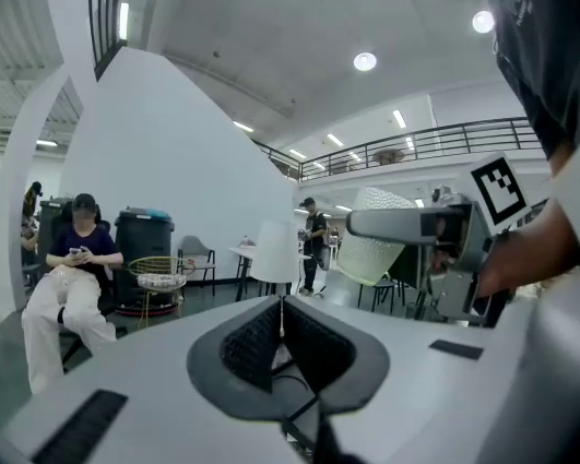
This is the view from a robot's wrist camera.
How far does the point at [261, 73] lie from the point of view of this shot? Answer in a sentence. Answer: The depth at the point at [261, 73] is 4.07 m.
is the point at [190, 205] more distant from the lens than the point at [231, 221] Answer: No.
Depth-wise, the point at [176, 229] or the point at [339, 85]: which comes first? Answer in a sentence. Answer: The point at [176, 229] and the point at [339, 85] differ in depth, and the closer of them is the point at [176, 229].
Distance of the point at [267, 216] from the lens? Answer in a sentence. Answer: In this image, the depth of the point at [267, 216] is roughly 3.24 m.
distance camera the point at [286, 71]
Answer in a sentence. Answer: In this image, the depth of the point at [286, 71] is roughly 3.95 m.
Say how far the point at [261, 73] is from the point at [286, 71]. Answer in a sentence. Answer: From the point at [261, 73] to the point at [286, 71] it is 0.88 m.
